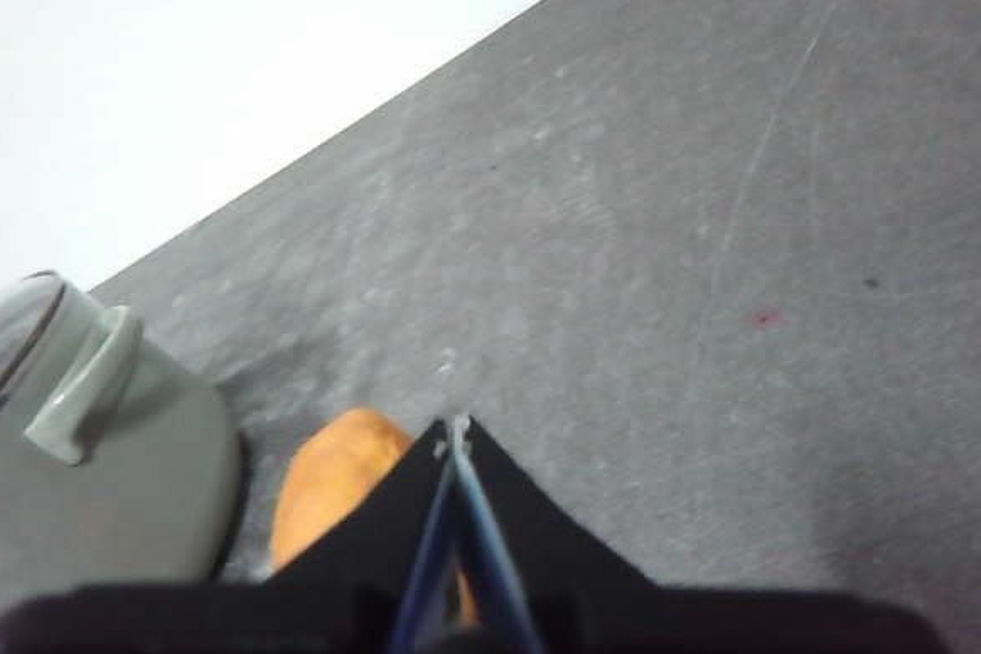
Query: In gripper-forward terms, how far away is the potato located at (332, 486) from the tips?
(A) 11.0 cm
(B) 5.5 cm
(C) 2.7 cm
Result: A
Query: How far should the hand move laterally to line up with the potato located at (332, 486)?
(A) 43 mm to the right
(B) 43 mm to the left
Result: B
